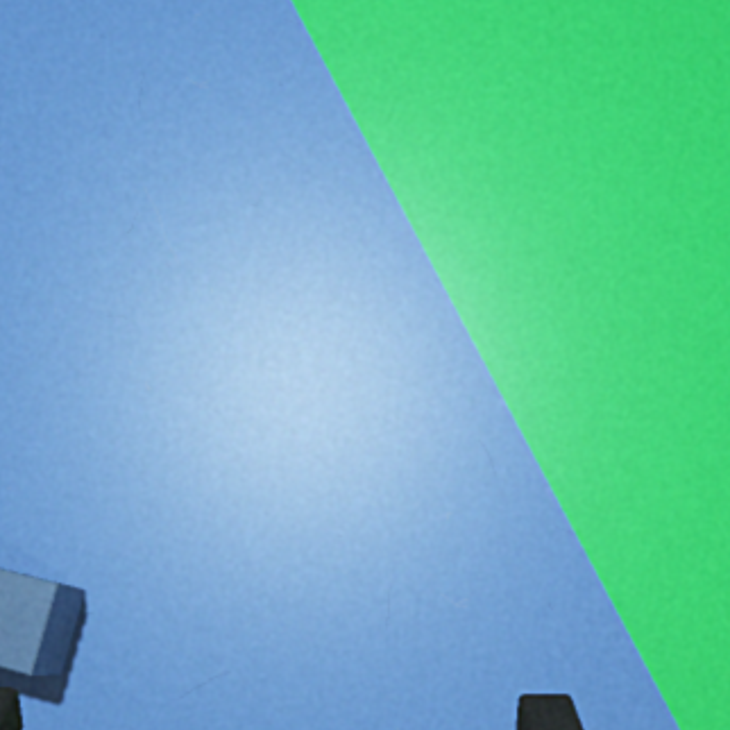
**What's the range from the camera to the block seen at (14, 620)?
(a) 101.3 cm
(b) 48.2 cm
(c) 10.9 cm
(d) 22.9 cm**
d

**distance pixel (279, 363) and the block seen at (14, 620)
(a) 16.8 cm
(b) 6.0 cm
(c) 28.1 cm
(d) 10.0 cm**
d

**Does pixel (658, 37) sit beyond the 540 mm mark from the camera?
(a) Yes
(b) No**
b

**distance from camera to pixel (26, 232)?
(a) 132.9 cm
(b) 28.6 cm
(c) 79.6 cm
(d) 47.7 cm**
b

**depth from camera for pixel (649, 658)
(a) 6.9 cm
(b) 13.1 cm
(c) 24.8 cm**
c

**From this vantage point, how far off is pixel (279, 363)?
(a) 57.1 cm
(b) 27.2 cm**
b

